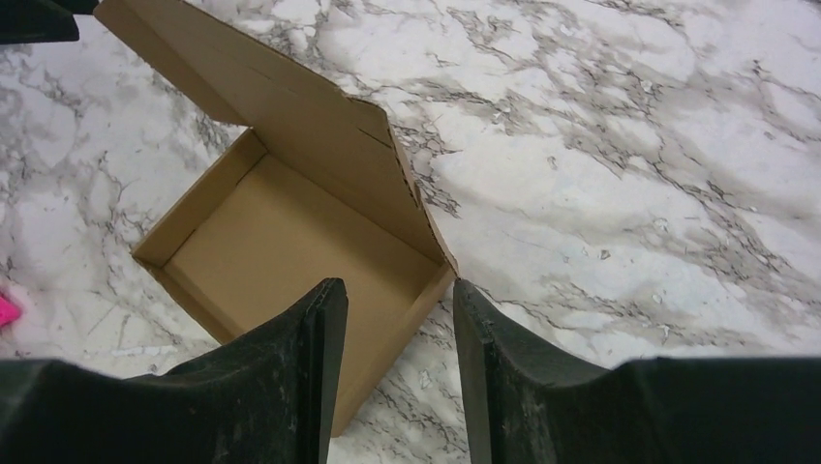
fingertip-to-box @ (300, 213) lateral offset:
Left 82 mm.
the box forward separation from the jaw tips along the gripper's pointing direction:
143 mm.
